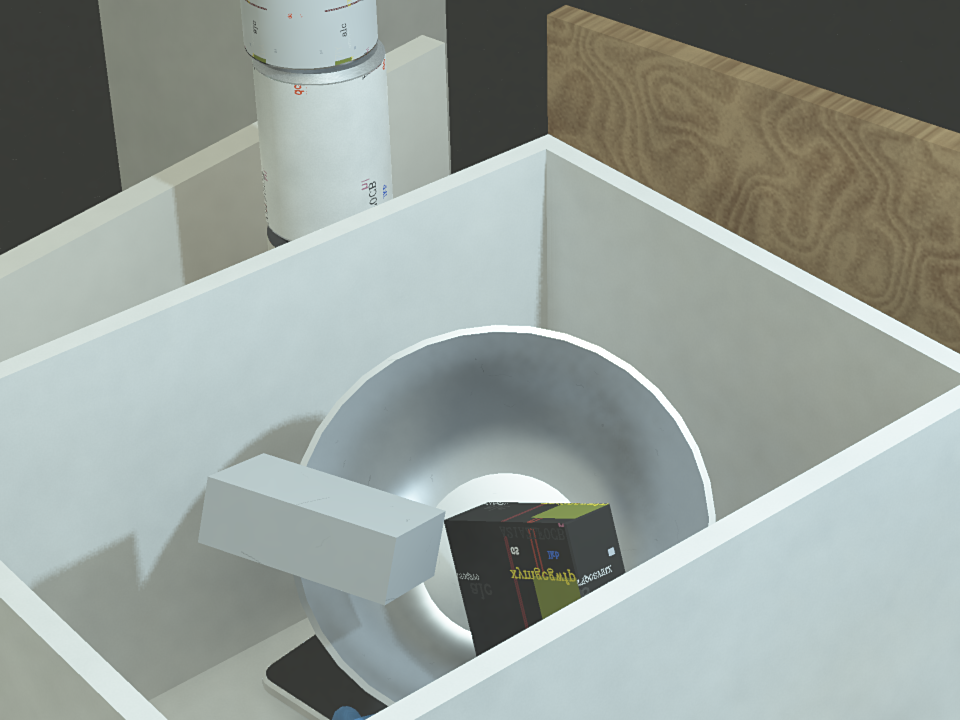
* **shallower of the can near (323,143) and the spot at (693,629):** spot at (693,629)
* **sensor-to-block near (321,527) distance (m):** 0.94
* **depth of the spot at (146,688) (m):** 1.12
